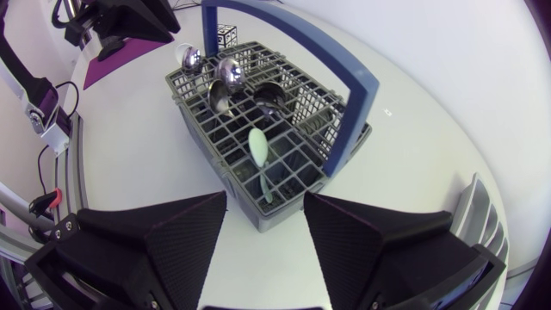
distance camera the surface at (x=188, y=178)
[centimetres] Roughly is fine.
27 cm.
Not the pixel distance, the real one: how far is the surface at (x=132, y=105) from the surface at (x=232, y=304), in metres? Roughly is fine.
0.42 m.
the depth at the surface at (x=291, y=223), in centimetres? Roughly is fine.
25 cm.
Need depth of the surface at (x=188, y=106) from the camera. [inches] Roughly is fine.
8 in.
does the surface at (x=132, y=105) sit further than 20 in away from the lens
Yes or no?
No.
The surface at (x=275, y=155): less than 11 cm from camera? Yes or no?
No.
